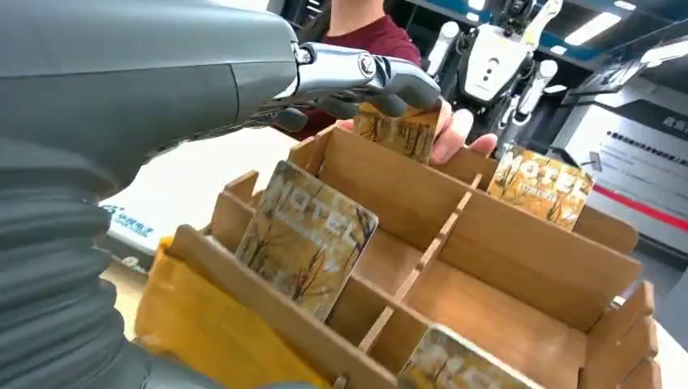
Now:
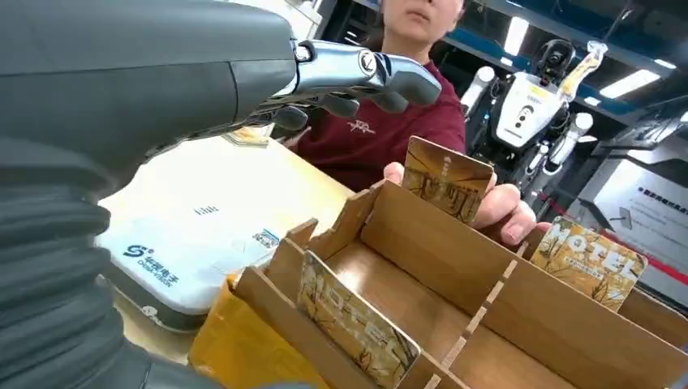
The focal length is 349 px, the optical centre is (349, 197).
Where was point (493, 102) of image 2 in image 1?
[460, 58]
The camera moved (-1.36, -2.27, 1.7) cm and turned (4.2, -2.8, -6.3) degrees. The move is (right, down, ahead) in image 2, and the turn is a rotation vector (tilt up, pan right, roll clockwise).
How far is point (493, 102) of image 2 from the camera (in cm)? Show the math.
Same point in image 1: (460, 58)
Lens distortion: small
Without the rotation = (460, 58) rotated by (-4.2, 2.8, 6.3) degrees = (489, 98)
Disparity in x = 489 - 493 = -4 px, too small to triangulate
Depth by eye ≈ 160.5 cm
